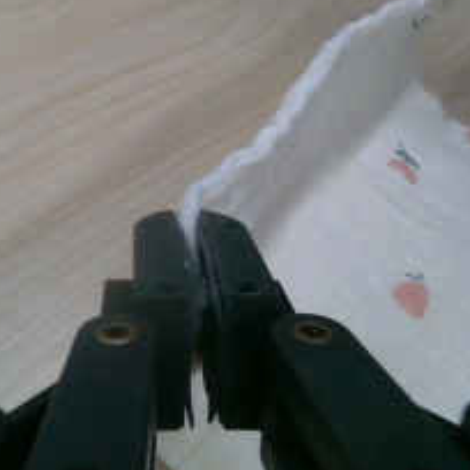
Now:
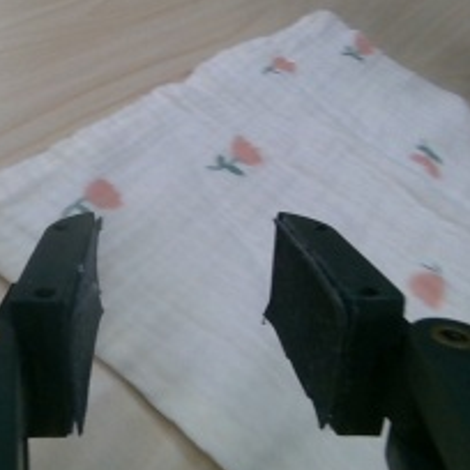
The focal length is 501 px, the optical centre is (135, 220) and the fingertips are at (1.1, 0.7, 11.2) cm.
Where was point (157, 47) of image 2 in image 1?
[130, 55]
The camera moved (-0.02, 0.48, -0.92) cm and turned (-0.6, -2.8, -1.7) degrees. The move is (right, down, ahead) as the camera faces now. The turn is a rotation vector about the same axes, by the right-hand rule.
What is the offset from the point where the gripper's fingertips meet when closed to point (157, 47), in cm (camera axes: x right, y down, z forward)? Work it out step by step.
Match in image 1: (130, 55)
Lens distortion: small
Corrected for the turn = (130, 55) rotated by (0.6, 2.8, 1.7) degrees = (160, 49)
Disparity in x = 160 - 157 = 3 px, too small to triangulate
Depth by eye: about 27.4 cm
Right of the camera = (x - centre x) * depth / focal length = (157 - 135) * 27.4 / 501 = 1.2 cm
Down from the camera = (y - centre y) * depth / focal length = (47 - 220) * 27.4 / 501 = -9.5 cm
Offset = (right, down, depth) - fingertips = (1.2, -9.5, 27.4) - (1.1, 0.7, 11.2) = (0.1, -10.2, 16.2) cm
Would the fingertips close on that exact spot? no
